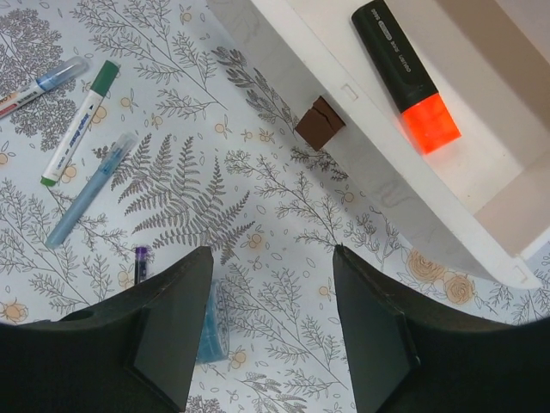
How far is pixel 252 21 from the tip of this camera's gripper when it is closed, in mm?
126

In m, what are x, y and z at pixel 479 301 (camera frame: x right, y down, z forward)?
(0.195, 0.087, 0.320)

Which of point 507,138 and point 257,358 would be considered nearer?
point 507,138

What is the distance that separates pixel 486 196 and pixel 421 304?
18.8 centimetres

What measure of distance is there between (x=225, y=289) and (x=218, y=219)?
6.4cm

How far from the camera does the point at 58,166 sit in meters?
0.292

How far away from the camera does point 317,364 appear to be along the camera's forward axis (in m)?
0.311

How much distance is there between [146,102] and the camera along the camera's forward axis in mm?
306

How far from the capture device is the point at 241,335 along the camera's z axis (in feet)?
1.010

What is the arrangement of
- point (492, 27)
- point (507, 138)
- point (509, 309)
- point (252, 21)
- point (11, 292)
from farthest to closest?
point (509, 309)
point (11, 292)
point (507, 138)
point (492, 27)
point (252, 21)

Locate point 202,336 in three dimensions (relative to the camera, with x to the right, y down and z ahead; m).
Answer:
(-0.053, 0.091, 0.243)

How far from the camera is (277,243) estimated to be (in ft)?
1.018

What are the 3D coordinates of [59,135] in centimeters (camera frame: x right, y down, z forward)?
(-19.4, -6.7, 30.1)

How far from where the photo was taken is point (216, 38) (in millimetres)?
310

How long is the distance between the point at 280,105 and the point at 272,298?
0.177m

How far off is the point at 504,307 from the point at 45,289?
427 mm

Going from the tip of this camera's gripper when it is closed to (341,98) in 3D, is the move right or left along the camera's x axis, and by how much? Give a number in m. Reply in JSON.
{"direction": "right", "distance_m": 0.033}

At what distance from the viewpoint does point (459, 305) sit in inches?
12.54

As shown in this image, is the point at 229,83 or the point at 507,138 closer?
the point at 507,138

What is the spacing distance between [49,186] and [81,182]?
0.026 m

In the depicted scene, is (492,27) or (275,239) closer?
(492,27)

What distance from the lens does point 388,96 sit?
23.0 centimetres

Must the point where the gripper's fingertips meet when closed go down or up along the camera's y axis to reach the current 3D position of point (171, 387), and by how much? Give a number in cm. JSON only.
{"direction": "down", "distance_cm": 2.9}

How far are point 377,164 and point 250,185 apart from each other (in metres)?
0.152

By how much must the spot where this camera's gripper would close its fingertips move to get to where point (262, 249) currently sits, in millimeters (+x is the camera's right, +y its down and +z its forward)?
(-10, 17, 160)

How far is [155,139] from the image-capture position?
30.6 cm

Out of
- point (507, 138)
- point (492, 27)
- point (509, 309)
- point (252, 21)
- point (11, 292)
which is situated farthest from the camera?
point (509, 309)
